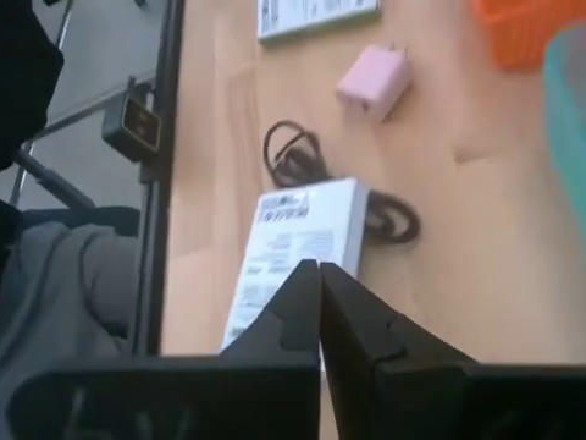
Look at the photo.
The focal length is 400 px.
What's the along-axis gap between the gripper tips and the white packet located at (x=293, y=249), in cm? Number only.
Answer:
13.8
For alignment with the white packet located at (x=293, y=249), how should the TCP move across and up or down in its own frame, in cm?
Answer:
left by 0.5; down by 5.3
